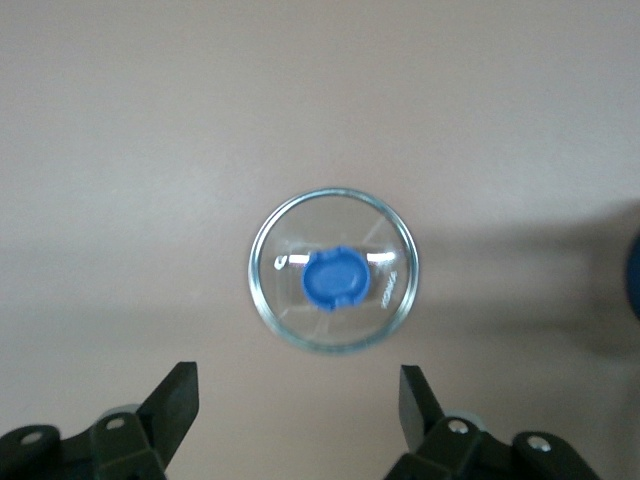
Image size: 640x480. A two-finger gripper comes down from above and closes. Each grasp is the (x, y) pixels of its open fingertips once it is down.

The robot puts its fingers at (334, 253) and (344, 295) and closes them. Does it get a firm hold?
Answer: No

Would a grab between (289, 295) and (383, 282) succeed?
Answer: Yes

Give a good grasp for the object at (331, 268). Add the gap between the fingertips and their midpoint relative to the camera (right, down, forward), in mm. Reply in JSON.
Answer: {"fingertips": [[292, 285], [376, 265]], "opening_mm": 80, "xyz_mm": [10, 29, 359]}

